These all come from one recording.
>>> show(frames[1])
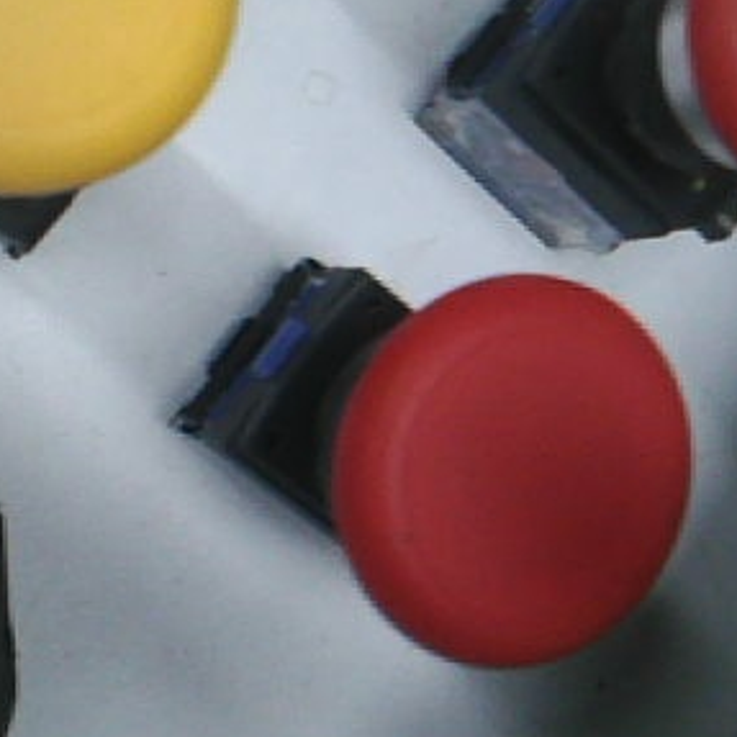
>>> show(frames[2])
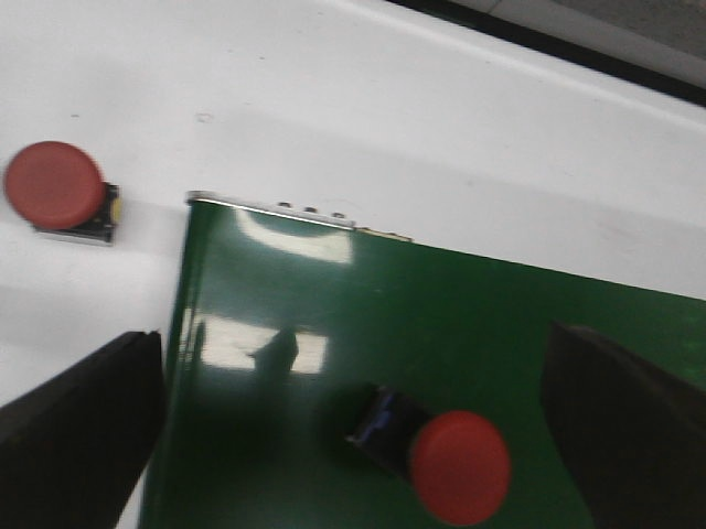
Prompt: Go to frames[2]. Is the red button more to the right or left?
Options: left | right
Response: left

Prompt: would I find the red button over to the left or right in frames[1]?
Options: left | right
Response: right

